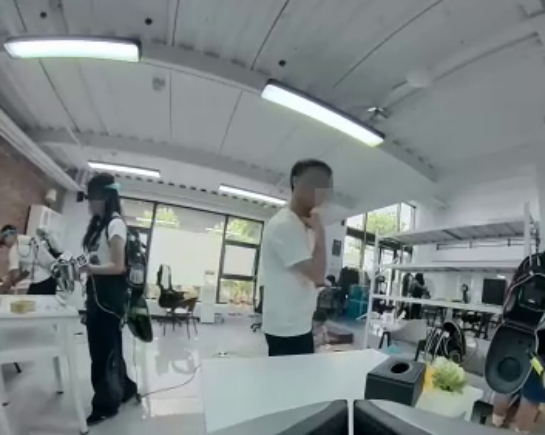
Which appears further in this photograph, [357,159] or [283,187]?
[283,187]

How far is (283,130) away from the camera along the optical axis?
305.2 centimetres

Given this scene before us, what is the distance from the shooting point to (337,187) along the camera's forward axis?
4.295m

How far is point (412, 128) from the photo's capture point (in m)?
2.315

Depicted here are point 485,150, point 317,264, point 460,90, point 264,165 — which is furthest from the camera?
point 264,165

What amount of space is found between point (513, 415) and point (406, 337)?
53.92 inches

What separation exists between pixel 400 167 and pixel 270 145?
6.087ft

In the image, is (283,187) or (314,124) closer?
(314,124)

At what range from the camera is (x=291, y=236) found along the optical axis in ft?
3.574

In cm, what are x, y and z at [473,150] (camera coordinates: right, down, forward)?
(227.4, -99.5, 219.9)

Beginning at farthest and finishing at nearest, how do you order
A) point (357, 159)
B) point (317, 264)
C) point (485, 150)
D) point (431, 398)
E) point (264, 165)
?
point (264, 165) → point (357, 159) → point (485, 150) → point (317, 264) → point (431, 398)

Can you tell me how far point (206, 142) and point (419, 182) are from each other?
3.148m

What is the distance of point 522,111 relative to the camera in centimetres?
141.3

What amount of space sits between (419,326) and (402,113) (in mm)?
2281

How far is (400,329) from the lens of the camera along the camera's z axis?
2.045m

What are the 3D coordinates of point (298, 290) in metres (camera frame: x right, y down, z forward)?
(0.113, 0.339, 1.058)

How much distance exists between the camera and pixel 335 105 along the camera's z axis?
2.394 m

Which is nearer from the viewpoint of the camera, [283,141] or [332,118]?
[332,118]

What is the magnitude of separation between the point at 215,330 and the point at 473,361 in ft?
13.857

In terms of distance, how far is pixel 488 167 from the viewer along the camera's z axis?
2130 millimetres

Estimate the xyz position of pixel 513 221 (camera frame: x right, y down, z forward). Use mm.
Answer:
(2079, -133, 1400)

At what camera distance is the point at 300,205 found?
120.2cm

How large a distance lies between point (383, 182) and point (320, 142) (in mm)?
1356
